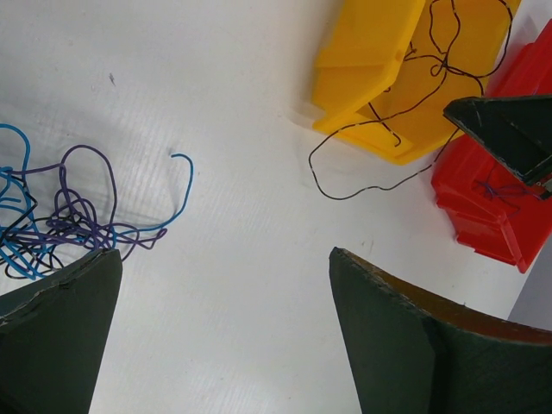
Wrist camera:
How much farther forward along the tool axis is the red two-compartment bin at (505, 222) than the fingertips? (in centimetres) approximately 16.3 cm
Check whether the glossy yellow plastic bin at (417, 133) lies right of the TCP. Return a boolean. true
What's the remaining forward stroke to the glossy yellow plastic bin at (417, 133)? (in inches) approximately 7.5 in
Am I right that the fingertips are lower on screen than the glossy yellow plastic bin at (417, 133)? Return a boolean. true
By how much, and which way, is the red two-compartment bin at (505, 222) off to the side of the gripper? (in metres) right: 0.296 m
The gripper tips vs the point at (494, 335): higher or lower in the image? higher
